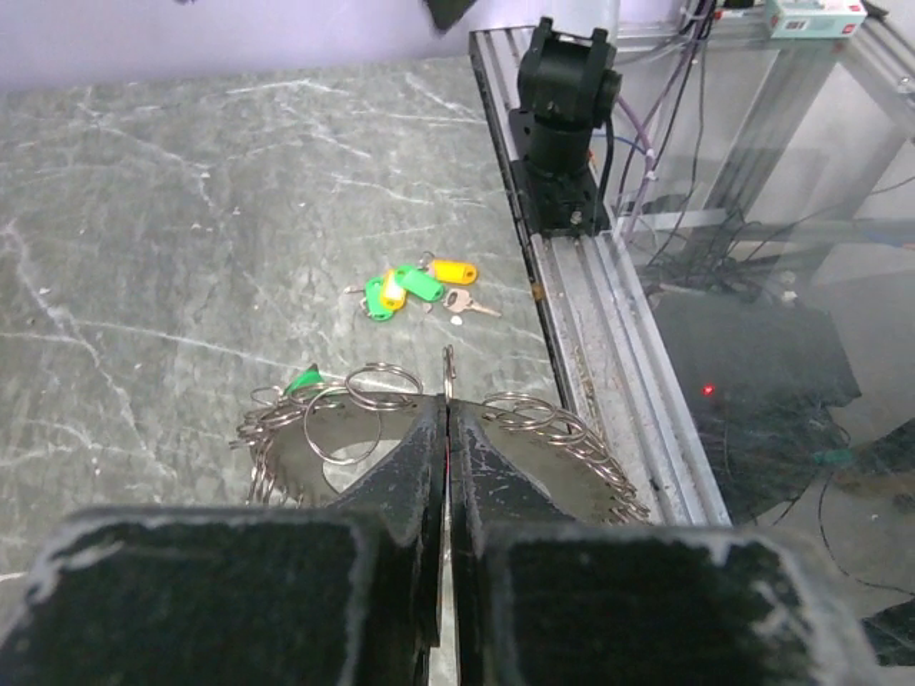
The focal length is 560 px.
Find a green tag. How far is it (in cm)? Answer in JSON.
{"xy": [415, 279], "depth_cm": 51.1}
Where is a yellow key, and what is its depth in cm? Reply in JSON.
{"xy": [449, 272], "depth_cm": 52.0}
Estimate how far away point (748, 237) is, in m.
0.569
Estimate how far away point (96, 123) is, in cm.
65.9
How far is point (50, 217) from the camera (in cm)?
57.1
